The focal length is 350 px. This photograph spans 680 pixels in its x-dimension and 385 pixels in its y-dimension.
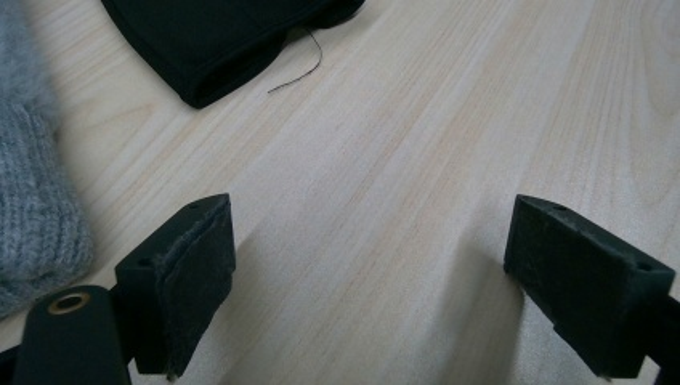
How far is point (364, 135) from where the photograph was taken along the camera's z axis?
12.7cm

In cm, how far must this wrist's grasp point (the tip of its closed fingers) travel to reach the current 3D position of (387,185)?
1.3

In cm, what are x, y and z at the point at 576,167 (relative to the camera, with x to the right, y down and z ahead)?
(8.3, -0.9, 12.2)

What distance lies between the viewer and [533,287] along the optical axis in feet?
0.27

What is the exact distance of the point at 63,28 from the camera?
15.2 cm

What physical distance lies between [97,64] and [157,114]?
0.133ft

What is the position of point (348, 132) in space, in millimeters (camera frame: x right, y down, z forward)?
(3, -22, 128)

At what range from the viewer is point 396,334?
0.10m

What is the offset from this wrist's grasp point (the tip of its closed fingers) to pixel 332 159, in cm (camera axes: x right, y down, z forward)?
(-1.2, -1.9, 0.9)

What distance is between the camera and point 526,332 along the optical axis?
0.10 m

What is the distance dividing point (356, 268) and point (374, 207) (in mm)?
21

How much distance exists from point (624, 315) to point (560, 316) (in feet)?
0.05

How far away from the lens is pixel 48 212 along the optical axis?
0.308 ft

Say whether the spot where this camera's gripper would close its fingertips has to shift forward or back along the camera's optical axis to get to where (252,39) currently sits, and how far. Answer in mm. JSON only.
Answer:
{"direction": "forward", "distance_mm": 21}

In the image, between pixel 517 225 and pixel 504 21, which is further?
pixel 504 21

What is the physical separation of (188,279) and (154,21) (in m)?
0.12

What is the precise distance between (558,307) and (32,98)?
6.84 inches

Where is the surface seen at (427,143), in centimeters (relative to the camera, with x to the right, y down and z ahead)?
(3.1, -1.8, 12.6)

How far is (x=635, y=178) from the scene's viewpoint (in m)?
0.12

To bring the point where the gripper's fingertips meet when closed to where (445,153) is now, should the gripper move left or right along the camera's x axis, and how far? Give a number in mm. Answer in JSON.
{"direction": "right", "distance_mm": 28}

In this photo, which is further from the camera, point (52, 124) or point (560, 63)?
point (560, 63)

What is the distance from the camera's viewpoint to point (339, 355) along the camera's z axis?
0.09 m

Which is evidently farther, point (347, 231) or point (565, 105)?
point (565, 105)

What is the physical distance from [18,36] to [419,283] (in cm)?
19.0

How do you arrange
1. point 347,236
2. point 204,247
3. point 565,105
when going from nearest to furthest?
point 204,247 < point 347,236 < point 565,105

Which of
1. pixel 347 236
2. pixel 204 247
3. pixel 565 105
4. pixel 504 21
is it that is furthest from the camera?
pixel 504 21

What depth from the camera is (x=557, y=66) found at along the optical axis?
14.4 centimetres
